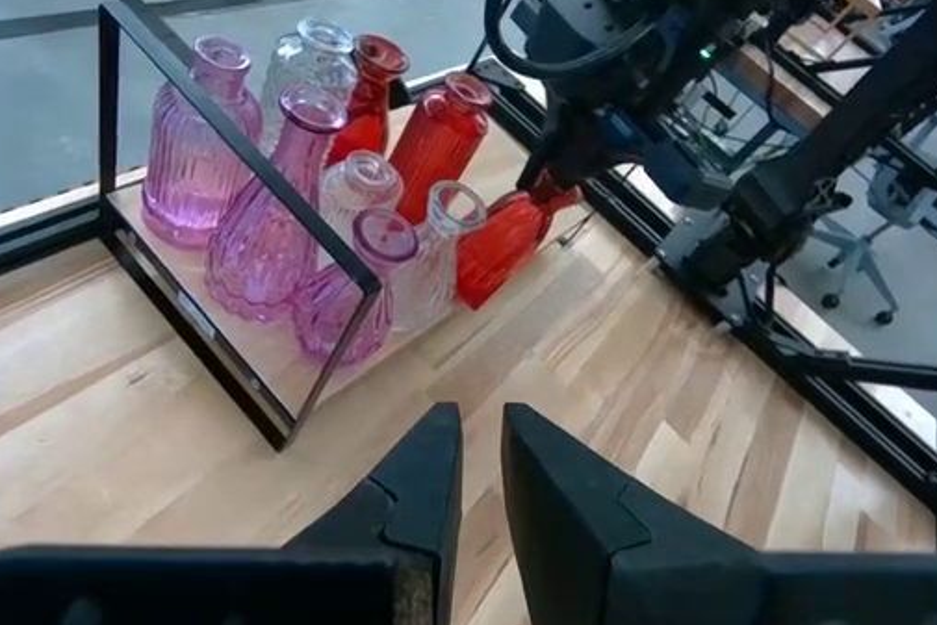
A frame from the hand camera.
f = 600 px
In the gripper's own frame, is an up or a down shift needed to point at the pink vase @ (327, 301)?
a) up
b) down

b) down

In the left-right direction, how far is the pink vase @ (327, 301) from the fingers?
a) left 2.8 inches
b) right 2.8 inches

a) left 2.8 inches

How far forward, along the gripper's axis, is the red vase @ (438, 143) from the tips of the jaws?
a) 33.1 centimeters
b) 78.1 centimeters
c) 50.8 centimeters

a) 33.1 centimeters

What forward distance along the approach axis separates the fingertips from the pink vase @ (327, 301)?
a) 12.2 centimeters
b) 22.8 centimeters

b) 22.8 centimeters

